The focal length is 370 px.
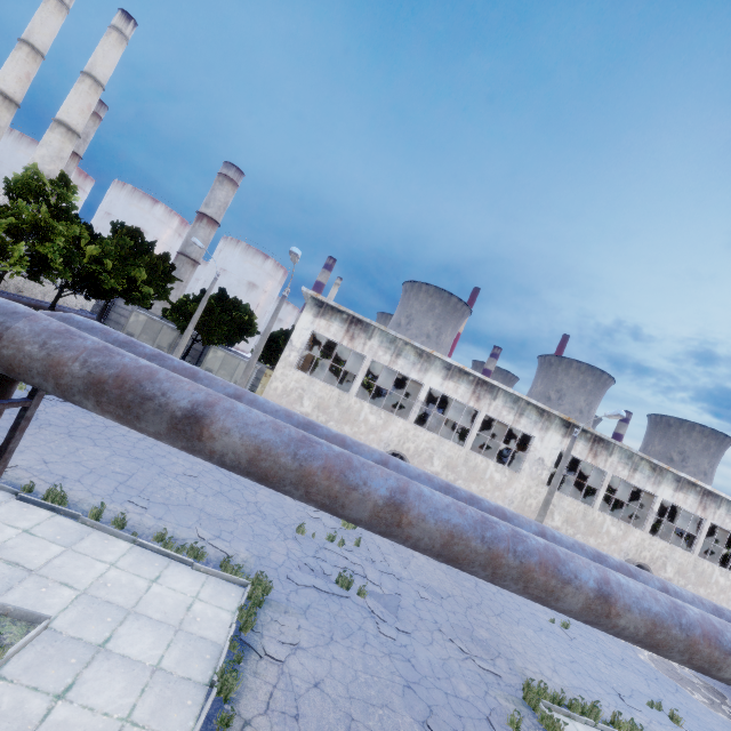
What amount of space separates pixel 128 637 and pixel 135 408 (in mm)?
6531

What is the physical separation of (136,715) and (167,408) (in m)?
5.95

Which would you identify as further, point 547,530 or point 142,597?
point 142,597

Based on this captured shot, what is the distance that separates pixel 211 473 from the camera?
15.7 m

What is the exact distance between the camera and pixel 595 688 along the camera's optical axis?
12844mm

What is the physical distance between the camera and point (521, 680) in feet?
36.9

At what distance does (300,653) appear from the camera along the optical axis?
8273 millimetres

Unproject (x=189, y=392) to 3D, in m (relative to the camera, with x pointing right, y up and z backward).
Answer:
(-1.52, -0.23, -3.14)

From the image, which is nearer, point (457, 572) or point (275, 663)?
point (275, 663)

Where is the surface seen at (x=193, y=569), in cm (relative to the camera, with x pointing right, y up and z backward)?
(-440, -522, -935)

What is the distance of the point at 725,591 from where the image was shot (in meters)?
25.4

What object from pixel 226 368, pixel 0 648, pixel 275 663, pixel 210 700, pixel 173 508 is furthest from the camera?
pixel 226 368

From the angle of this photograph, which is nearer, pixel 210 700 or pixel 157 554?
pixel 210 700

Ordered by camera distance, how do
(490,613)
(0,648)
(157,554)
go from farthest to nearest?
(490,613)
(157,554)
(0,648)

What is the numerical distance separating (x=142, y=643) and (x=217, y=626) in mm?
1581

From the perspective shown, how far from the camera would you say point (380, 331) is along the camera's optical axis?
22938 millimetres

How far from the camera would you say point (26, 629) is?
609 centimetres

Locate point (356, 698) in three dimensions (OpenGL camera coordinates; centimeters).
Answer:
(-18, -710, -779)

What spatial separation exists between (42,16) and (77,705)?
2493 inches

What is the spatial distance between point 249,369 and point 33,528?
10.2 meters

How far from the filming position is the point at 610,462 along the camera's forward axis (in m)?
24.5

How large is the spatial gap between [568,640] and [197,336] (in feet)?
128

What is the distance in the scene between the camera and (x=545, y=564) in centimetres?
340
